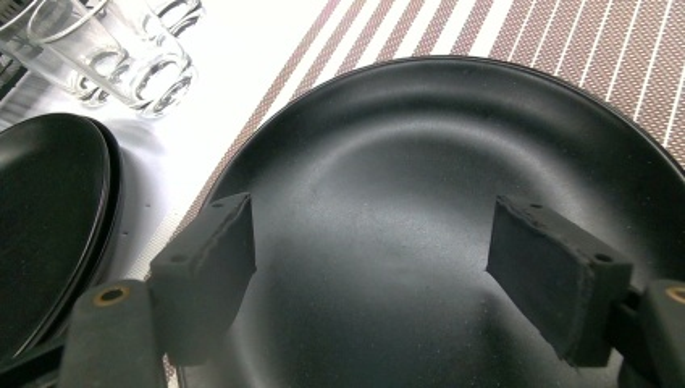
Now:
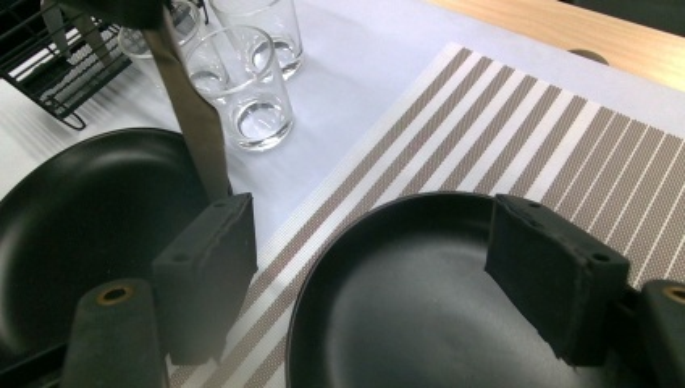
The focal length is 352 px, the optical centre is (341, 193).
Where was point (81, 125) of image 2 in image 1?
out of view
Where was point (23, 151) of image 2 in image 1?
out of view
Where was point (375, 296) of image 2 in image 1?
[294, 224]
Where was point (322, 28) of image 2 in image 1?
out of view
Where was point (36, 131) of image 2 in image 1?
out of view
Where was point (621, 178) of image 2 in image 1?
[585, 0]
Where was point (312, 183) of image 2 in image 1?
[220, 127]
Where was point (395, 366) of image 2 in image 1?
[326, 301]
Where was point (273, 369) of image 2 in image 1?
hidden
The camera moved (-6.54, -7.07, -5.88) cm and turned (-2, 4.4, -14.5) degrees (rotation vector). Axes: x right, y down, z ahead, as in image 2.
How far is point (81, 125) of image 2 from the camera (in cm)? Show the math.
Match in image 1: out of view, so can't triangulate
Estimated depth ≈ 37.3 cm
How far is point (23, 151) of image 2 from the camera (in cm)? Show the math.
Match in image 1: out of view, so can't triangulate
Estimated depth ≈ 36.7 cm
